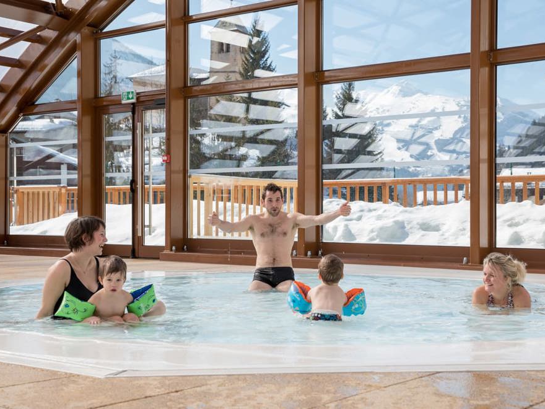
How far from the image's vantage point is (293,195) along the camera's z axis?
856 cm

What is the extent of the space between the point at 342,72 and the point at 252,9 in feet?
5.56

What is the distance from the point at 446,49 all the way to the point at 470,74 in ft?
1.77

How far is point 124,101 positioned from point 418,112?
4.44 meters

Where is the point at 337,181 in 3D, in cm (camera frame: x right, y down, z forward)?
(79, -28, 827)

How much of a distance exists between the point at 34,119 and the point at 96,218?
26.5 feet

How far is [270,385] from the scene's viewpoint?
6.88ft

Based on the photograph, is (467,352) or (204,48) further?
(204,48)

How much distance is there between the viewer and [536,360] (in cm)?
241

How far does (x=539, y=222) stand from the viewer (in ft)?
22.8

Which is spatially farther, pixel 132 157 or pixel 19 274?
pixel 132 157

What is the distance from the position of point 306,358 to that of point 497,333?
1.41 metres

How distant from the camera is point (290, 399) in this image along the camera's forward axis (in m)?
1.93

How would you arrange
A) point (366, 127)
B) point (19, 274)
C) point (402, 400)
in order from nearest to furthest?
point (402, 400), point (19, 274), point (366, 127)

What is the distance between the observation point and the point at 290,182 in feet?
28.1

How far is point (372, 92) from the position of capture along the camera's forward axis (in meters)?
8.05

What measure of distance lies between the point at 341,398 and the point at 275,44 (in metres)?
7.33

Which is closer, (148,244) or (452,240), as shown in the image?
(452,240)

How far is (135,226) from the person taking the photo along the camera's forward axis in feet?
32.5

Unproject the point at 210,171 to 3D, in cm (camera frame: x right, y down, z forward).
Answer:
(-85, -45, 929)

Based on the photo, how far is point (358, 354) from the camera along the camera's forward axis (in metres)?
2.53

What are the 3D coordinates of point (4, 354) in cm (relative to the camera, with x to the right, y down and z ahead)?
(-103, 57, 259)

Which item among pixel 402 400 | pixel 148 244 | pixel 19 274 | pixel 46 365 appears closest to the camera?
pixel 402 400
